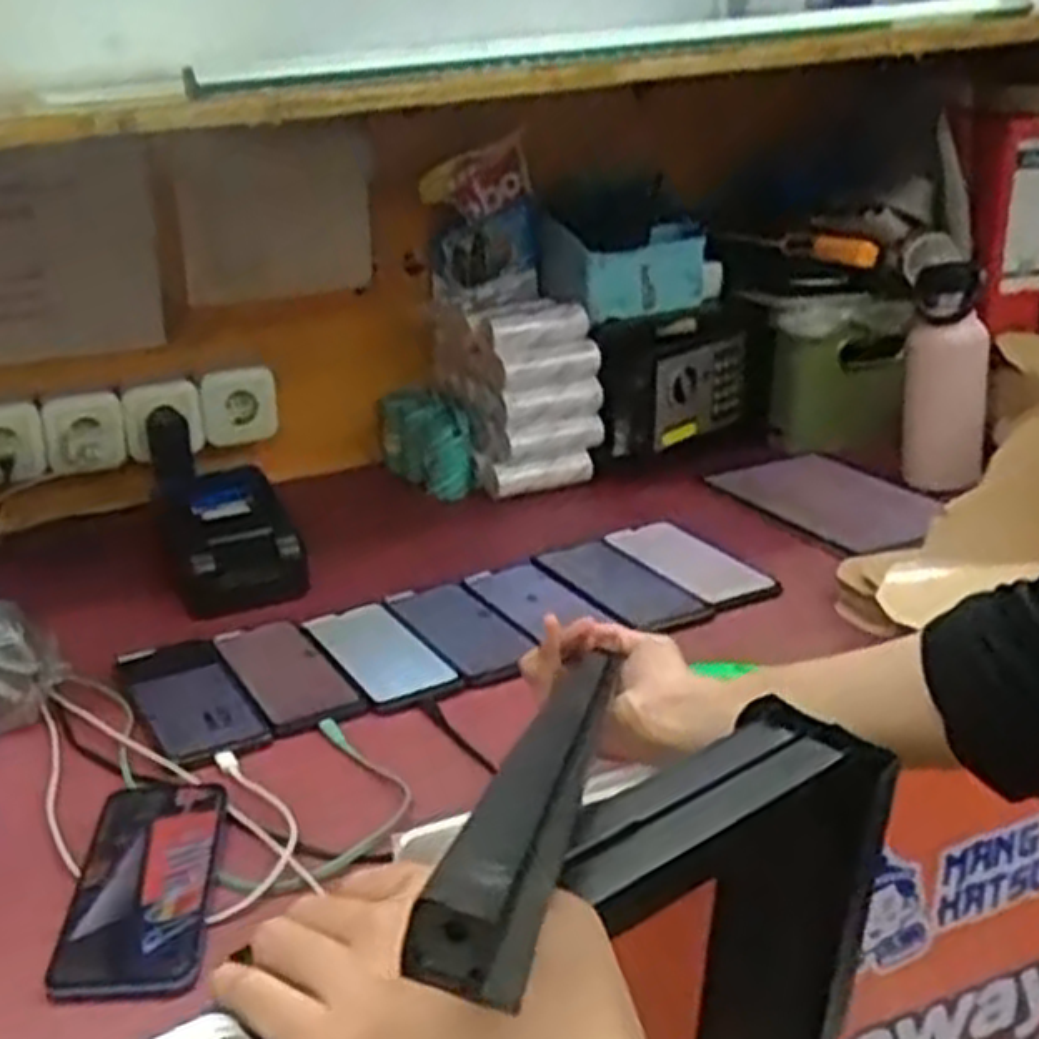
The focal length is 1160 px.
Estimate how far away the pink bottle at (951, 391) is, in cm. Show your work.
Opposite edges: (953, 259), (939, 494)
Physical size across the view ≈ 22.7 cm
Size in the image = √((953 - 939)² + (494 - 259)²) = 235 px
Distance = focal length · physical size / size in the image = 1160 · 22.7 / 235 = 112.1 cm
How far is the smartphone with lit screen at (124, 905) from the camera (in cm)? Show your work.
Opposite edges: (156, 782), (121, 998)
Physical size across the view ≈ 12.6 cm
Size in the image = √((156 - 121)² + (998 - 782)²) = 219 px
Distance = focal length · physical size / size in the image = 1160 · 12.6 / 219 = 66.7 cm
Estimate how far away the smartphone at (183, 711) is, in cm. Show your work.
Opposite edges: (117, 659), (271, 739)
Physical size across the view ≈ 13.0 cm
Size in the image = √((271 - 117)² + (739 - 659)²) = 174 px
Distance = focal length · physical size / size in the image = 1160 · 13.0 / 174 = 86.7 cm
